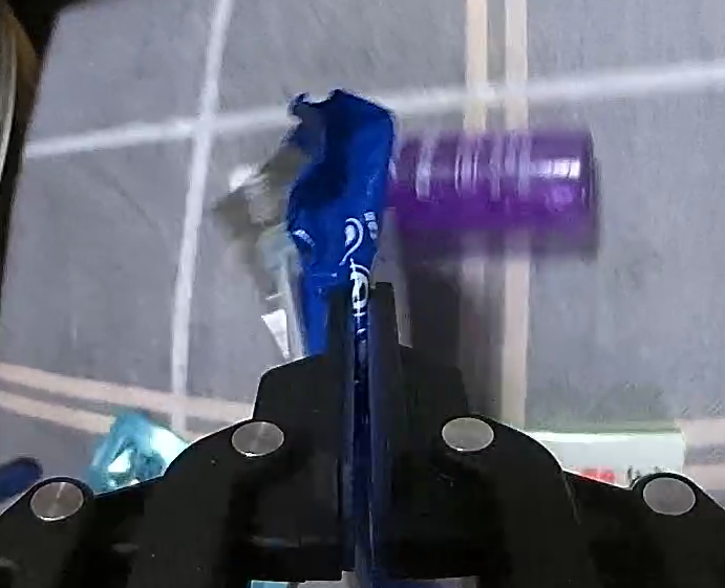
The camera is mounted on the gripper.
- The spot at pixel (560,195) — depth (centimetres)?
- Approximately 17.4 cm
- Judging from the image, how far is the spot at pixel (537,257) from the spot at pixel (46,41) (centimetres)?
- Approximately 48.1 cm
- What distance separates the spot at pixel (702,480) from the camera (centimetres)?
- Approximately 17.8 cm
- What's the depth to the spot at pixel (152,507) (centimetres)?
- Approximately 7.0 cm
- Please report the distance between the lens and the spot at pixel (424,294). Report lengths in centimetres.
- Approximately 21.9 cm
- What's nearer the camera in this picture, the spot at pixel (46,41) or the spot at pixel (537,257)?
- The spot at pixel (537,257)
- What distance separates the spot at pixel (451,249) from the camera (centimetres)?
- Approximately 21.6 cm
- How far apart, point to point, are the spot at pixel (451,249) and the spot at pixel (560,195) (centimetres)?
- Approximately 5.1 cm
